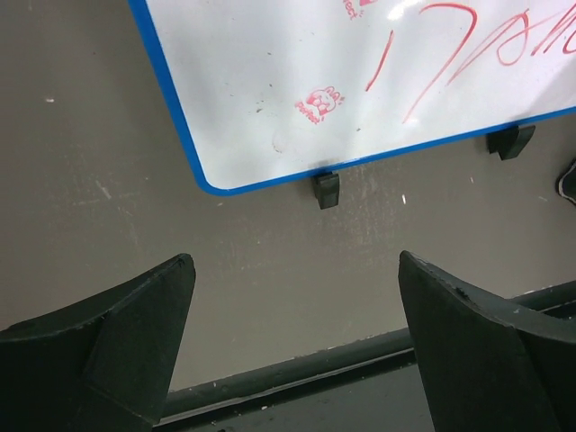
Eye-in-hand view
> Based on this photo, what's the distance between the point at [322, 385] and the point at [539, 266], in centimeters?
approximately 23.2 centimeters
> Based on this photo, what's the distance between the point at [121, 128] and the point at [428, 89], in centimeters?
approximately 19.0 centimeters
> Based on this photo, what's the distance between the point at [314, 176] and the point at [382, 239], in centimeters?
approximately 8.9 centimeters
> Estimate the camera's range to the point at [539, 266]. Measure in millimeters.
approximately 329 millimeters
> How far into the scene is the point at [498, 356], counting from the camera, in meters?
approximately 0.075 meters
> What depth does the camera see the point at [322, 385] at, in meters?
approximately 0.313 meters
